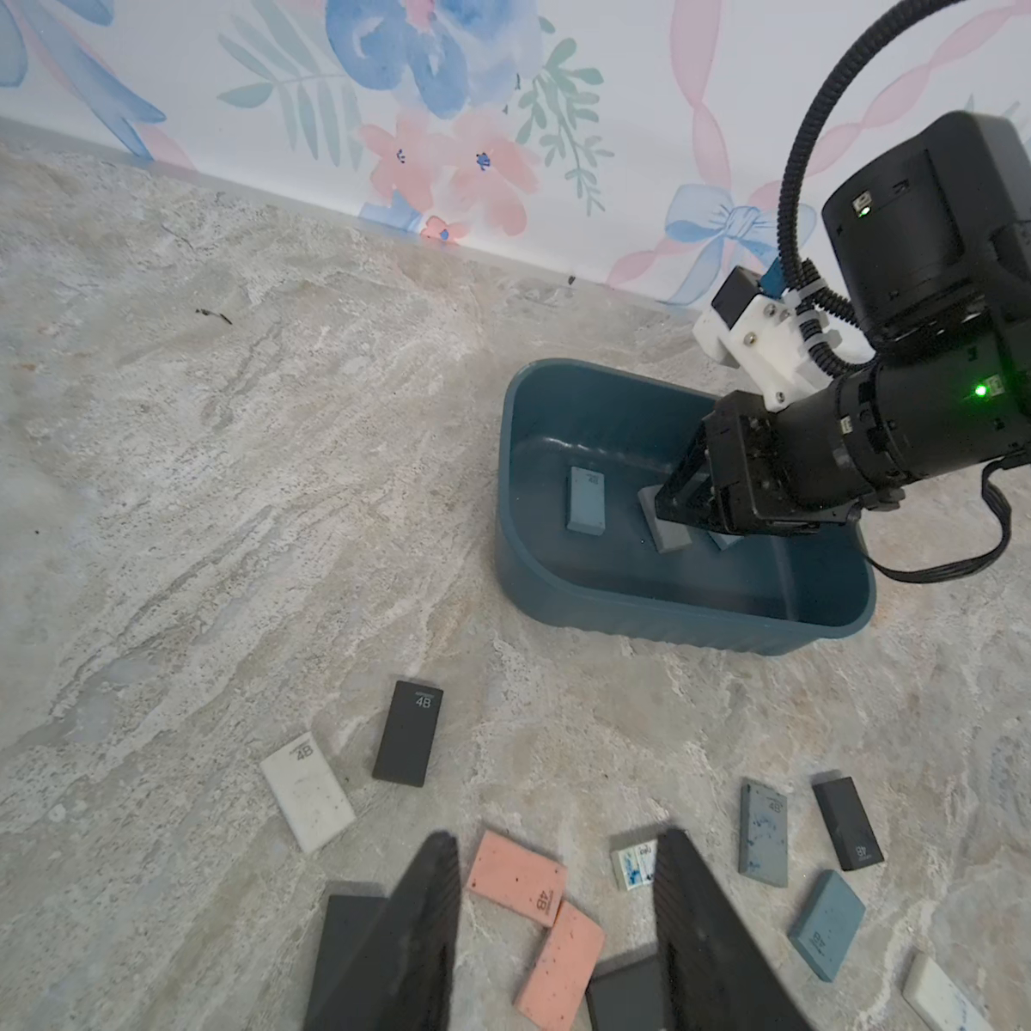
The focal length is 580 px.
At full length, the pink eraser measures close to 4.5 cm.
